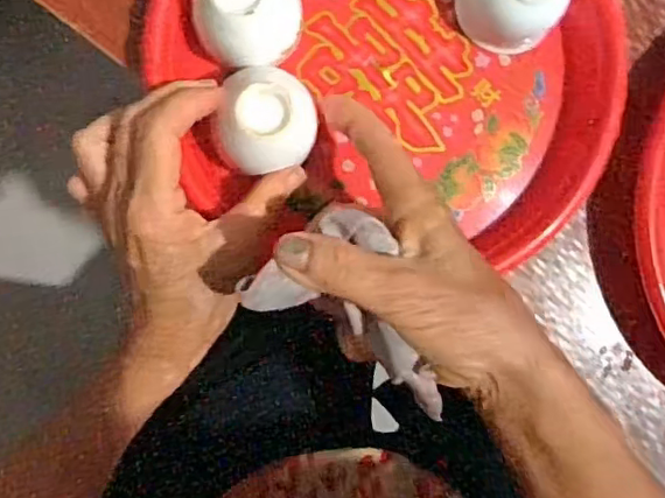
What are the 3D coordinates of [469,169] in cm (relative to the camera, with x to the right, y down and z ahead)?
(7.5, -4.4, 38.0)

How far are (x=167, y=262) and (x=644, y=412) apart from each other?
11.02 inches

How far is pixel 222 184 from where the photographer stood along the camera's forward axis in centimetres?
36.4

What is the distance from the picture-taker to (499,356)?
285 mm

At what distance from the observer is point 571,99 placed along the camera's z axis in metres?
0.379

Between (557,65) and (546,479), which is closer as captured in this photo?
(546,479)

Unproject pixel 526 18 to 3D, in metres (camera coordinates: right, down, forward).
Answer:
(0.096, -0.114, 0.342)

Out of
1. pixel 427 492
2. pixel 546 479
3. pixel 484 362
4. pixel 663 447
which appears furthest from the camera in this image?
pixel 427 492

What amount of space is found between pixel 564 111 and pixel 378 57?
106mm

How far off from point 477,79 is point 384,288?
0.156 m

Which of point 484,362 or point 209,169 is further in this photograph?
point 209,169

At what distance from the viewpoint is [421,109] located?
379 millimetres

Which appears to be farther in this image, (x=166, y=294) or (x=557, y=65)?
(x=557, y=65)

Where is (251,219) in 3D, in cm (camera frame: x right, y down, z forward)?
(-3.9, -1.4, 33.2)

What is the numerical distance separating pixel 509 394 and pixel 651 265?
0.128 m

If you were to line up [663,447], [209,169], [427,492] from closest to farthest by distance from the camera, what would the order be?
[209,169] → [663,447] → [427,492]

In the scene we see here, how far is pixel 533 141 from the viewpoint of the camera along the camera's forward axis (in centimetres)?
38.3

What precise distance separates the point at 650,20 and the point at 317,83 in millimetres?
190

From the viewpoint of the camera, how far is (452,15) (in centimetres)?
37.8

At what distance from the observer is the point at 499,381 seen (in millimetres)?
290

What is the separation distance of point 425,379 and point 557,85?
18.6 centimetres

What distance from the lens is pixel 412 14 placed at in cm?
37.3

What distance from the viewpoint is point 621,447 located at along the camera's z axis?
1.035ft
